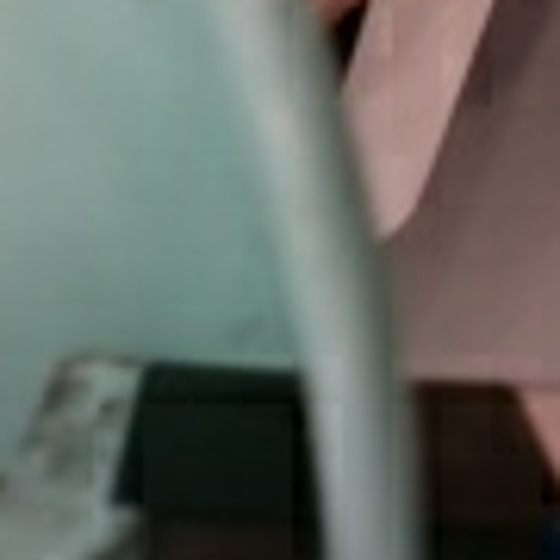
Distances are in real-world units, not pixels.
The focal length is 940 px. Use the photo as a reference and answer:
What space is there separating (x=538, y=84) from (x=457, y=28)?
38mm

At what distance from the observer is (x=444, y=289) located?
0.680ft

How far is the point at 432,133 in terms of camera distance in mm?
163

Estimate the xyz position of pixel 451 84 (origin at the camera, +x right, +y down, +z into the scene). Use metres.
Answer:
(0.029, -0.033, 0.159)

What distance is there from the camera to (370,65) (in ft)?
0.53

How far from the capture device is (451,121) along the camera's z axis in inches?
7.68

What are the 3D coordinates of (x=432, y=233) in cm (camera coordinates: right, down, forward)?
(3.3, -1.0, 20.3)

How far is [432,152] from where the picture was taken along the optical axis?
16.4 centimetres

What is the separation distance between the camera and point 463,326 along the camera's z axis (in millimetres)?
209

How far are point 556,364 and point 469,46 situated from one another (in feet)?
0.26

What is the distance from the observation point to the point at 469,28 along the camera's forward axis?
0.510 ft

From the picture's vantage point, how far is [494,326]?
0.677ft

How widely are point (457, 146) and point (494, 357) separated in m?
0.05

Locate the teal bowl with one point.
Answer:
[84,140]
